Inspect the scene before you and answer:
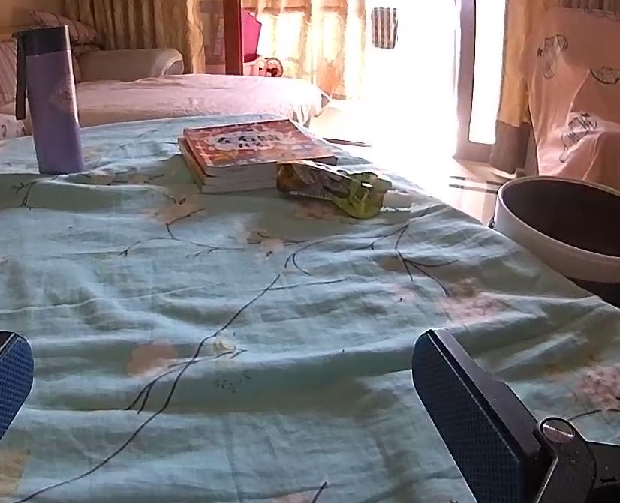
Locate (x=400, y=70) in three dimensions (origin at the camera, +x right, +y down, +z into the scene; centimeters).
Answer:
(76.0, -140.0, 343.0)

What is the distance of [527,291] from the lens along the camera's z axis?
12.95 inches

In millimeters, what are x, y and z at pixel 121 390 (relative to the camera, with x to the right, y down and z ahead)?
(-99, 78, 230)

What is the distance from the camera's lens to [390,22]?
3.311 meters

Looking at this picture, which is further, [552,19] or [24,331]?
[552,19]

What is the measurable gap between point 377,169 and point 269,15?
3.580 metres

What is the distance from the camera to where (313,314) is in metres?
0.310

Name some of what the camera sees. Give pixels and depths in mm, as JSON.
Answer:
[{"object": "round bin", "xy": [585, 237], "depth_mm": 493}, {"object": "crumpled green-yellow wrapper", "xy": [333, 186], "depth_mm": 470}, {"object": "light-blue flowered cloth", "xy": [240, 308], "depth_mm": 309}, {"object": "purple bottle", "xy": [52, 99], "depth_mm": 463}]

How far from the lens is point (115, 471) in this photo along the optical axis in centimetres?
18.2

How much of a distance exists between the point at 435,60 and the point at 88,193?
3.433 meters

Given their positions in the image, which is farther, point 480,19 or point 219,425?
point 480,19

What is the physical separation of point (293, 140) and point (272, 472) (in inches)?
18.40

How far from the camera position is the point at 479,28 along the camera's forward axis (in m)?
2.074

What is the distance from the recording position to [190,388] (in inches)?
9.32

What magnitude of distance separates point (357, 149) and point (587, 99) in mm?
1359

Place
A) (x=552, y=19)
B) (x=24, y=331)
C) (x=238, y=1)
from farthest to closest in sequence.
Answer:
(x=238, y=1) > (x=552, y=19) > (x=24, y=331)

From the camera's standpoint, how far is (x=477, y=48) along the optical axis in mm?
2123

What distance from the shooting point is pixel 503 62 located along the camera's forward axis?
6.389ft
